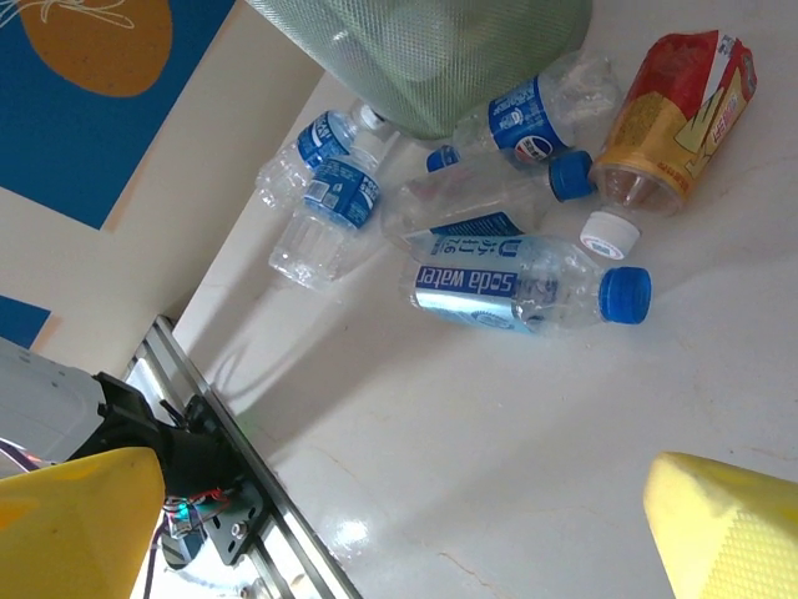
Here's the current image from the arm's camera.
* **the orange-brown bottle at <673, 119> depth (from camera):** 10.6 in.
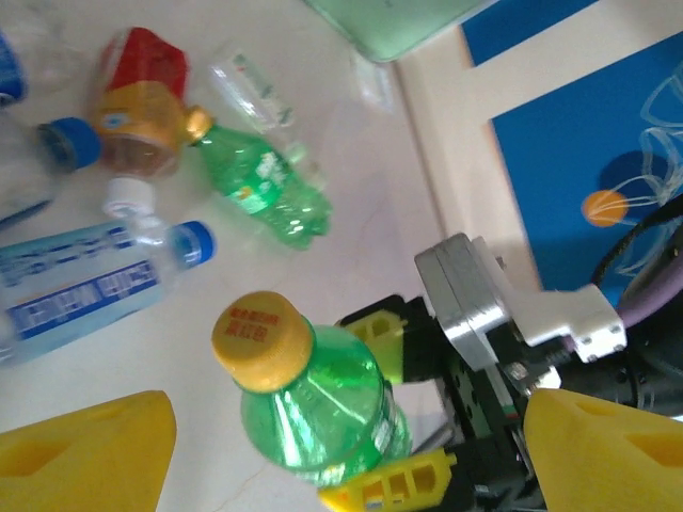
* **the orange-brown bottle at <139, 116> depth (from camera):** 10.7 in.
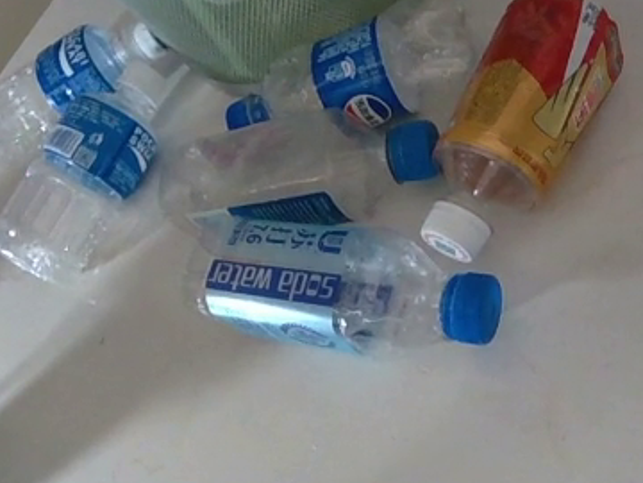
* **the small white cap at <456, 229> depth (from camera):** 13.0 in.
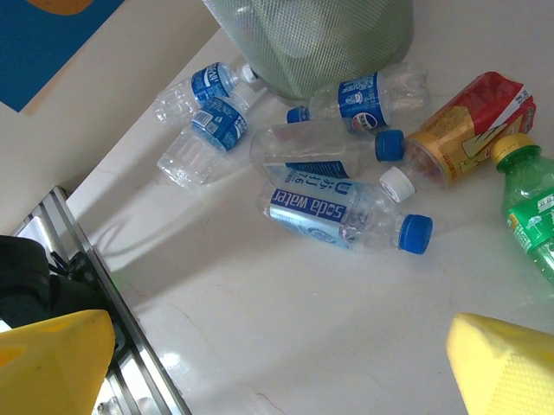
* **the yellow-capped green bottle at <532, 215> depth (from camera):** 9.1 in.
